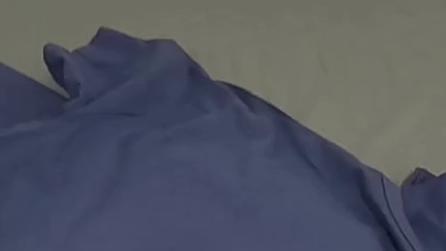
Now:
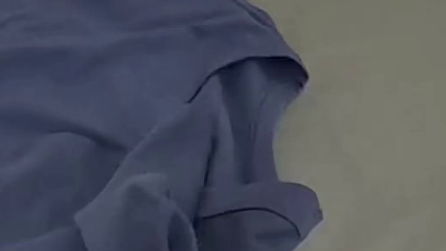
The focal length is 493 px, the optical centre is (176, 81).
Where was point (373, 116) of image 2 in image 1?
out of view
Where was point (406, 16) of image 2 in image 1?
out of view
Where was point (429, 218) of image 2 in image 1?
out of view
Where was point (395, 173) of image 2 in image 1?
out of view
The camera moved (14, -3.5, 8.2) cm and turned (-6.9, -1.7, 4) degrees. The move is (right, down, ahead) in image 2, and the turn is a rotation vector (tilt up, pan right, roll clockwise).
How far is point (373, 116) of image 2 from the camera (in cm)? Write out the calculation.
Match in image 1: out of view, so can't triangulate
Estimated depth ≈ 33.3 cm
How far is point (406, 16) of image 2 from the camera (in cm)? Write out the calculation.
Match in image 1: out of view, so can't triangulate
Estimated depth ≈ 42.9 cm
